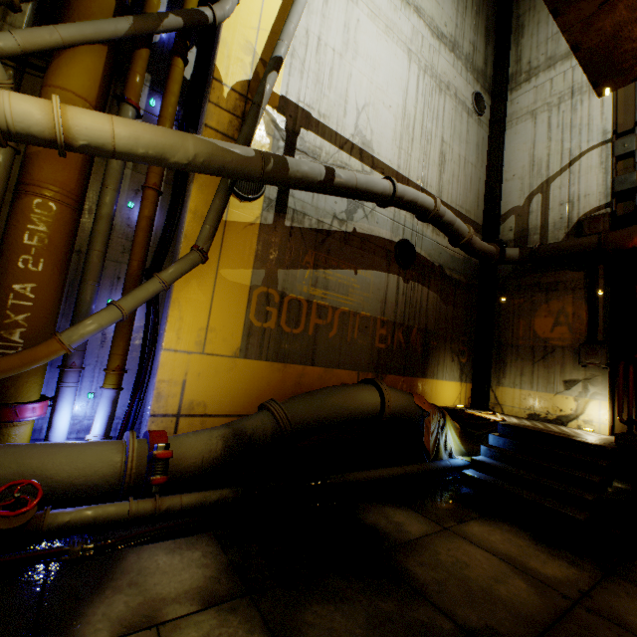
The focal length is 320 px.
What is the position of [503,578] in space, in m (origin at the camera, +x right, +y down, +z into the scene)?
(2.05, 2.88, 3.53)

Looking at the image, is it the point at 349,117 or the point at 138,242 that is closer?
the point at 138,242

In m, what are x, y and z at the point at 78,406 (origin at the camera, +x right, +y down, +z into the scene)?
(-3.71, 1.36, 4.91)

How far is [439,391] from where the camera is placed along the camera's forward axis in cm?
945

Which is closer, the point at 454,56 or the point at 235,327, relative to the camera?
the point at 235,327

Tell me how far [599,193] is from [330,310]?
823 cm

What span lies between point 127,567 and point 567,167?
43.1 ft

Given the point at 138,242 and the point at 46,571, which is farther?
the point at 138,242

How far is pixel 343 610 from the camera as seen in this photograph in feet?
9.15

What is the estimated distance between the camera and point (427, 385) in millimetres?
9133

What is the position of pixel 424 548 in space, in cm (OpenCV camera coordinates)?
(131, 284, 392)

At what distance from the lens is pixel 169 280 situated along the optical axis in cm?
493

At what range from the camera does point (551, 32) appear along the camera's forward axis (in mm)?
10547

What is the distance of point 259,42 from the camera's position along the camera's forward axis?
6.37 meters

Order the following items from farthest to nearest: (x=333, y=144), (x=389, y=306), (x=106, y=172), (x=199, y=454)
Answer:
1. (x=389, y=306)
2. (x=333, y=144)
3. (x=106, y=172)
4. (x=199, y=454)

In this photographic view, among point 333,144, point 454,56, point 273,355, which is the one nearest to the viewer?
point 273,355

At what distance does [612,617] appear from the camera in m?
3.13

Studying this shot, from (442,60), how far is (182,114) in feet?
29.0

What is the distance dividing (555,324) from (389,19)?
959 centimetres

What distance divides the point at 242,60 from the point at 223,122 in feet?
4.65

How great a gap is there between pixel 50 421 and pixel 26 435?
0.29 metres

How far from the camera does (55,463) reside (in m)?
3.48

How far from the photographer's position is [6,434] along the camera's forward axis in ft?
13.0
